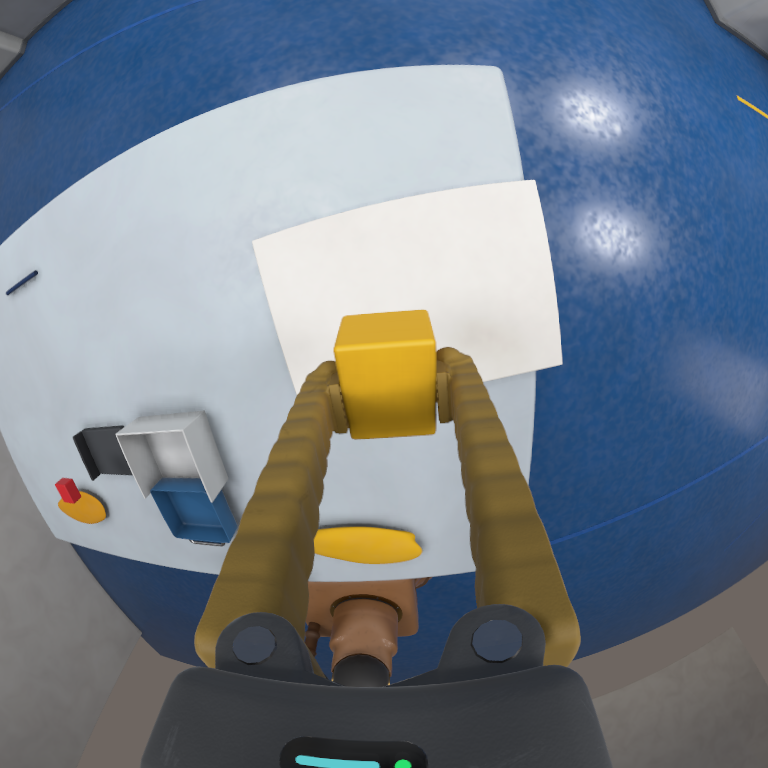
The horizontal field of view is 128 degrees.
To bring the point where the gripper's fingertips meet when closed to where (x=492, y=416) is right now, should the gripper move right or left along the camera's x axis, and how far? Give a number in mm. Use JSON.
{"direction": "right", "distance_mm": 41}

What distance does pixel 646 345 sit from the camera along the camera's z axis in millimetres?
1259

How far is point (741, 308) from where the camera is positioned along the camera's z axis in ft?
3.76

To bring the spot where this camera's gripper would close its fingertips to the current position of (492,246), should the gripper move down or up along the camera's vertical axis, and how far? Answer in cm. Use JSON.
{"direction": "up", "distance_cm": 20.2}

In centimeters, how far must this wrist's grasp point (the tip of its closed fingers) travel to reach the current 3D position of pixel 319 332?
30.5

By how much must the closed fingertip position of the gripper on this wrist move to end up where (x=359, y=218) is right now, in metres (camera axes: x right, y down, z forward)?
(-0.040, -0.237, 0.217)

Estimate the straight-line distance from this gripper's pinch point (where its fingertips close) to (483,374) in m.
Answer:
0.33

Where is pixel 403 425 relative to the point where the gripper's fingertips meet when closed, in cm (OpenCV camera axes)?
(0.8, 2.5, -2.1)

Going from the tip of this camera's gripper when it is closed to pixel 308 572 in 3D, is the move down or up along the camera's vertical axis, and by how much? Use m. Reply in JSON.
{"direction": "down", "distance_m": 0.061}

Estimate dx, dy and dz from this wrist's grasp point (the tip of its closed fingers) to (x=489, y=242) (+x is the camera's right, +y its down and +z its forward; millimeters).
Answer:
(149, -207, 223)

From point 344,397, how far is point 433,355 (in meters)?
0.06

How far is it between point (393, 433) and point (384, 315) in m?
0.07

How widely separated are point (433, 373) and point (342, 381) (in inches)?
2.03

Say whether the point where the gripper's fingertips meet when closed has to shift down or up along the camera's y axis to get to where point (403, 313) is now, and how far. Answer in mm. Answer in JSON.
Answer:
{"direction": "up", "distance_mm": 44}

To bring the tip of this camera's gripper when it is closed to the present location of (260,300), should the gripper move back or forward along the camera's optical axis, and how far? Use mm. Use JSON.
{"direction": "forward", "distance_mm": 265}

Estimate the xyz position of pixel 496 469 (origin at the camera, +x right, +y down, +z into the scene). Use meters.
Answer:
(0.036, 0.027, 0.104)

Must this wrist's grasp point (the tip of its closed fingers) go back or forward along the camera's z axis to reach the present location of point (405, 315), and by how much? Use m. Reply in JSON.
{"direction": "back", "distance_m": 0.026}

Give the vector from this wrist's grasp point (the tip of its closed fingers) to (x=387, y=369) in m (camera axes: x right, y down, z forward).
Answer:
(-0.003, -0.008, -0.044)

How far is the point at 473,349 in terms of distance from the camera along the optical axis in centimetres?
51.2

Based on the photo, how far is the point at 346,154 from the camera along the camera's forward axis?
1.381 ft
